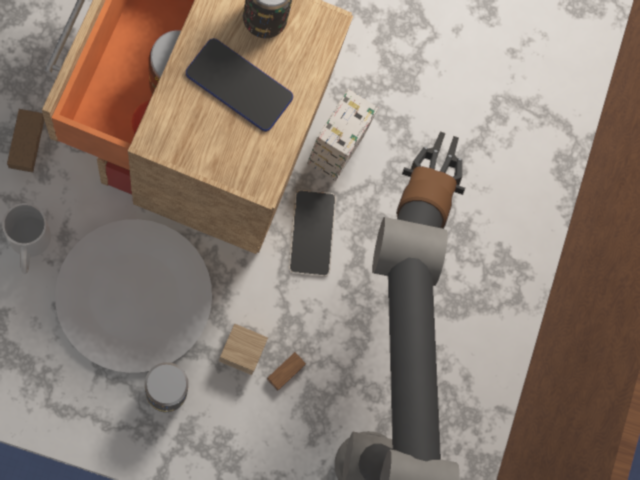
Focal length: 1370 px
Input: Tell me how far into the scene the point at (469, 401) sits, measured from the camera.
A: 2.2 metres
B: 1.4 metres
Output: A
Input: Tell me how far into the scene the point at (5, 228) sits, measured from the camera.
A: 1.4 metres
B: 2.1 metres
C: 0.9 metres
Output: B
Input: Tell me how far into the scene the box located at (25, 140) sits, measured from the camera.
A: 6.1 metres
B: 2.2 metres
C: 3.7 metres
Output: B
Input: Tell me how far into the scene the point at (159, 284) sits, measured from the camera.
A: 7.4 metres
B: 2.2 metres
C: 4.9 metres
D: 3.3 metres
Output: B
